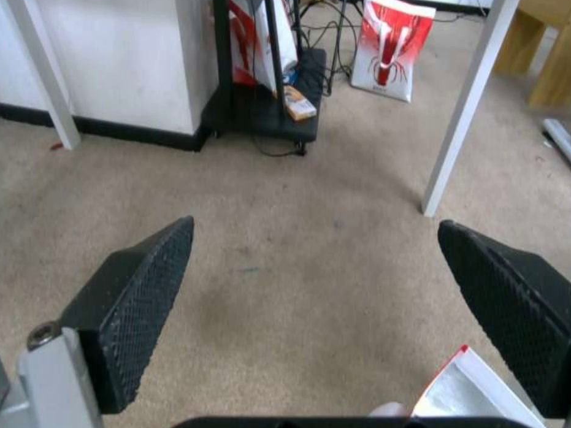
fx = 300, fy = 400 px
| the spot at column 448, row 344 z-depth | 64.5 cm |
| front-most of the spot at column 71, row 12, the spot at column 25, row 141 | the spot at column 71, row 12 |
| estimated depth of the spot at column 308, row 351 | 63.0 cm |
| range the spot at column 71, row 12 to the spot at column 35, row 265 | 55.2 cm |
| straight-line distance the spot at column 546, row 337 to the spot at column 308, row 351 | 59.3 cm |
